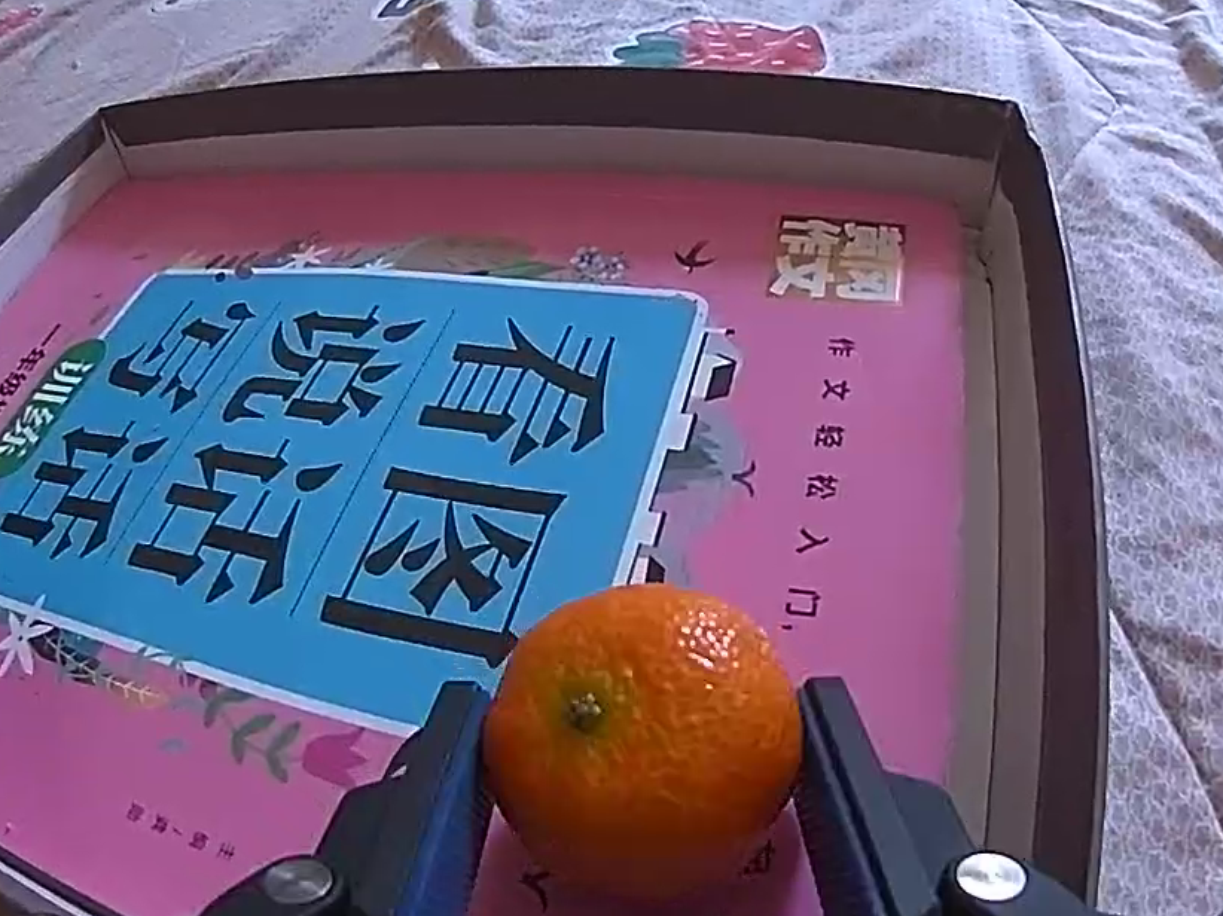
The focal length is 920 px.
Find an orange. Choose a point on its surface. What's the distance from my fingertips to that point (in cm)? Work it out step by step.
Where the fingertips would meet: pixel (654, 722), depth ≈ 12.9 cm
Orange: pixel (643, 742), depth ≈ 9.6 cm
Forward = object depth − fingertip depth = 9.6 − 12.9 = -3.3 cm
Right of the fingertips ≈ -0.1 cm
Down from the fingertips ≈ -0.7 cm
Total distance = √(forward² + right² + down²) = √((-3.3)² + (-0.1)² + (-0.7)²) = 3.4 cm
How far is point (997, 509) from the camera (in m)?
0.16
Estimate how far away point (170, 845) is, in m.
0.13
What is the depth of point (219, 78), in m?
0.32
